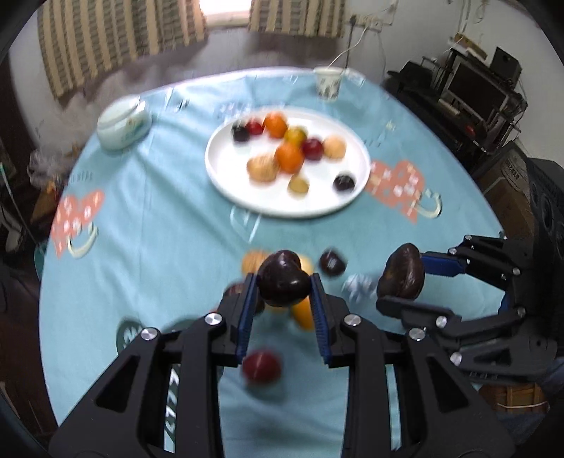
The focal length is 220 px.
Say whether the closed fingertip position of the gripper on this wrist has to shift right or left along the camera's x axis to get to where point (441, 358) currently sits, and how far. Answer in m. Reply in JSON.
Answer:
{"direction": "right", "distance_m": 0.055}

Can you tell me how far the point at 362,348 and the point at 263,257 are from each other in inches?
6.56

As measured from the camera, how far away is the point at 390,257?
0.143 metres

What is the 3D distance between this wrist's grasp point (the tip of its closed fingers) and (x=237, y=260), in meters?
0.131

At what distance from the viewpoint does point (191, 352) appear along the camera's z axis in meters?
0.057

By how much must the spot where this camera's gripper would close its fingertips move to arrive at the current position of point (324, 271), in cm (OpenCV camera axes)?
(4.8, 1.9, 10.5)

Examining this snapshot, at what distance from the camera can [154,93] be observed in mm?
493

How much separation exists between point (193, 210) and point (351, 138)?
0.286m

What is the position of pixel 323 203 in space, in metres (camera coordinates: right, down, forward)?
(0.057, -0.027, 0.291)

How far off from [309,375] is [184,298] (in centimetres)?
16.1

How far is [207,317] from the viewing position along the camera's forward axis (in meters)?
0.076

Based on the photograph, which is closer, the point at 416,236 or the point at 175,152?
the point at 416,236

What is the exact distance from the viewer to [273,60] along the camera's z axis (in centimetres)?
90.2

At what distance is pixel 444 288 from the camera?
0.236 metres

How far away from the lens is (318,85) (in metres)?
0.450

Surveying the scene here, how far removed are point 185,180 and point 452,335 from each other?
358mm

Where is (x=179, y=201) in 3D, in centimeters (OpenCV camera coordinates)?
(-14.7, -3.1, 28.5)

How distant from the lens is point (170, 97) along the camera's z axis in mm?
468

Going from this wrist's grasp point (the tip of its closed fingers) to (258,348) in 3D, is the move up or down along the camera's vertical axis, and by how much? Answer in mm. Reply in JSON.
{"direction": "down", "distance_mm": 95}

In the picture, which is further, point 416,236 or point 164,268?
point 416,236

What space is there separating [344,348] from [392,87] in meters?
1.515

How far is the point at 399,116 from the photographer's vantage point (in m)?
0.452

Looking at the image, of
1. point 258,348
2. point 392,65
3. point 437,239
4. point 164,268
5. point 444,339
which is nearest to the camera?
point 444,339

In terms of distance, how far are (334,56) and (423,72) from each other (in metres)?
0.535

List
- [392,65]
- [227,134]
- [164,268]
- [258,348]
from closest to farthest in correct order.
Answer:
[258,348], [164,268], [227,134], [392,65]

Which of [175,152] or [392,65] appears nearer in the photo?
[175,152]

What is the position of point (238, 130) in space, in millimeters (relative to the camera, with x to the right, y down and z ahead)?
(-72, -153, 330)
